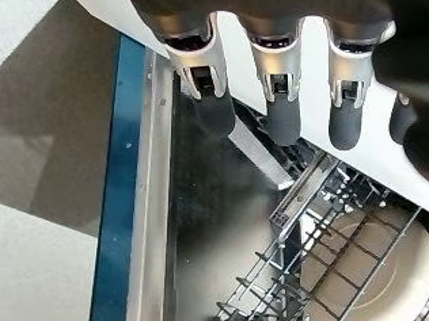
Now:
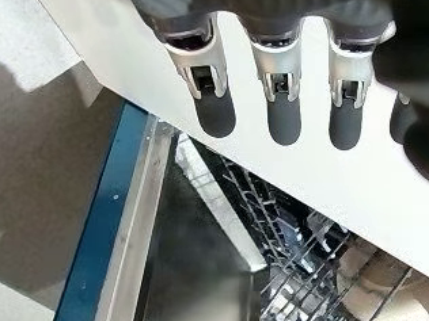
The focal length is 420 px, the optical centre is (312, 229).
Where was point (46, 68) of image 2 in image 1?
[35, 3]
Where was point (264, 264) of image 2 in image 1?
[290, 181]
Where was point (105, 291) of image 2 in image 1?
[134, 240]
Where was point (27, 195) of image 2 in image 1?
[51, 139]
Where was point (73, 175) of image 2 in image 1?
[89, 112]
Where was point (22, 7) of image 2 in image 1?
out of view
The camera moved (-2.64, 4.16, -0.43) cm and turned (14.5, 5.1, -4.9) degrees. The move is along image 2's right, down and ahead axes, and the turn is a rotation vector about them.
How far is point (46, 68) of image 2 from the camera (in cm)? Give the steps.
In image 1: (35, 3)
Lens distortion: small
With the camera's turn undone = (35, 3) rotated by (-14.5, -5.1, 4.9) degrees = (26, 95)
Disparity in y = 95 - 68 = 27 px
Pixels from centre = 95 - 229 = -134 px
Depth = (focal length * move down - pixels from centre * move ahead) / disparity = (420 * 4.16 - (-134) * (-0.43)) / 27 = (1747.2 - 57.62) / 27 = 1689.58 / 27 = 62.6 cm
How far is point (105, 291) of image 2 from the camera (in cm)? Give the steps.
In image 1: (134, 240)
Lens distortion: small
With the camera's turn undone = (134, 240) rotated by (-14.5, -5.1, 4.9) degrees = (75, 334)
Disparity in y = 334 - 291 = 43 px
Pixels from centre = 334 - 229 = 105 px
Depth = (focal length * move down - pixels from centre * move ahead) / disparity = (420 * 4.16 - 105 * (-0.43)) / 43 = (1747.2 - (-45.15)) / 43 = 1792.35 / 43 = 41.7 cm
